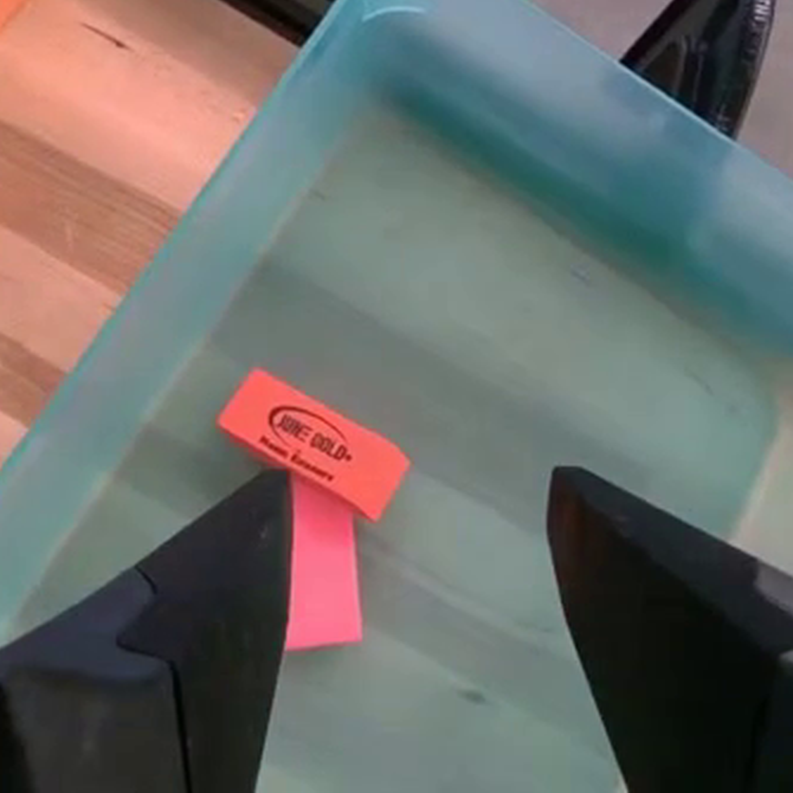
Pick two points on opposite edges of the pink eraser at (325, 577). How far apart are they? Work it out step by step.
Real size ≈ 3.9 cm
Edge pixels: (322, 644), (329, 492)
Size in pixels = √((329 − 322)² + (644 − 492)²) = 152 px
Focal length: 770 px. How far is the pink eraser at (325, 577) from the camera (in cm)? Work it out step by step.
Depth = focal length × real size ÷ size in pixels = 770 × 3.9 ÷ 152 = 19.8 cm
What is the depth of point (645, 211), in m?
0.224
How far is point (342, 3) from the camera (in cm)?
17.1
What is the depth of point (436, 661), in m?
0.215
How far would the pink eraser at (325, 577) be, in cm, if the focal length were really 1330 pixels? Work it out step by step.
Depth = focal length × real size ÷ size in pixels = 1330 × 3.9 ÷ 152 = 34.1 cm
